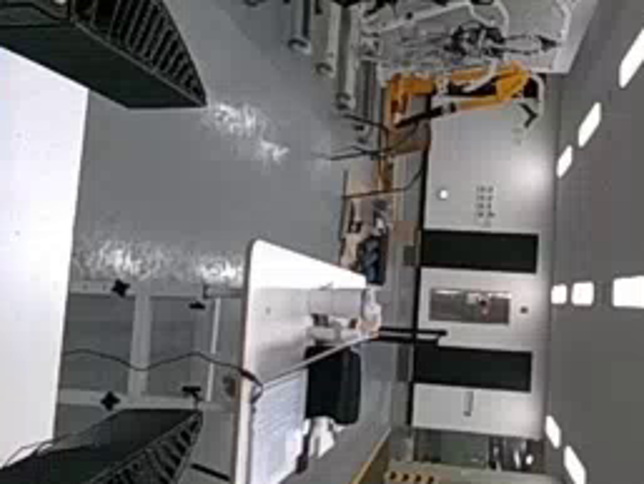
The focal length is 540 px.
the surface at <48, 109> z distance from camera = 0.561 metres
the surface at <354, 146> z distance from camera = 4.999 metres
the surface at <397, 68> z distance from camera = 5.238 metres
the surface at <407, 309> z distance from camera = 8.536 metres
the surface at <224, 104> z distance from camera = 2.596 metres
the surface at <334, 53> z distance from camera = 3.927 metres
